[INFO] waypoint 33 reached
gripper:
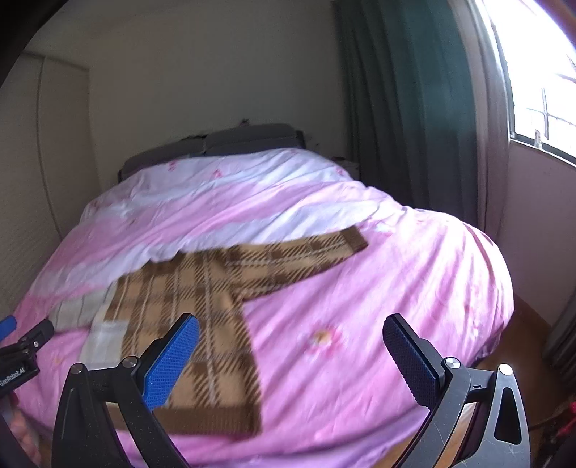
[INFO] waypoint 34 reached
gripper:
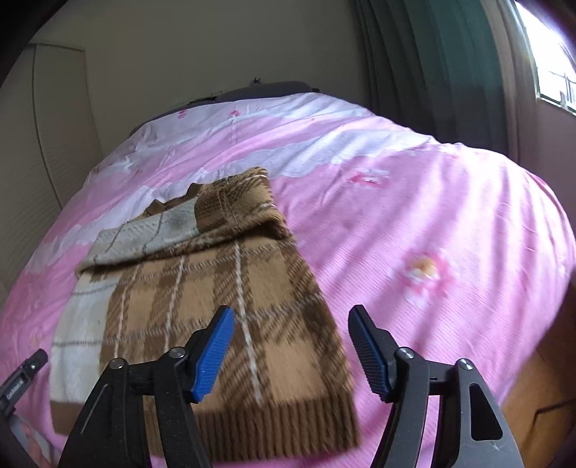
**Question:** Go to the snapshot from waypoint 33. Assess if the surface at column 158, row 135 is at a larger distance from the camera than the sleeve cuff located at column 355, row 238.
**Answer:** Yes

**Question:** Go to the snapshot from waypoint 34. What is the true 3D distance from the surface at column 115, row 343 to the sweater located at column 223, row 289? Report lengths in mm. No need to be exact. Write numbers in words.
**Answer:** One hundred forty-eight millimetres

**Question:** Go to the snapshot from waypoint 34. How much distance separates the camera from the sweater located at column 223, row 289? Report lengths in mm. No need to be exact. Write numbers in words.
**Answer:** Two hundred sixteen millimetres

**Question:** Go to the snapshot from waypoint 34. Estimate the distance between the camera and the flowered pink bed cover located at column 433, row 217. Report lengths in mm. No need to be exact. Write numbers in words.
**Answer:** Two hundred forty-seven millimetres

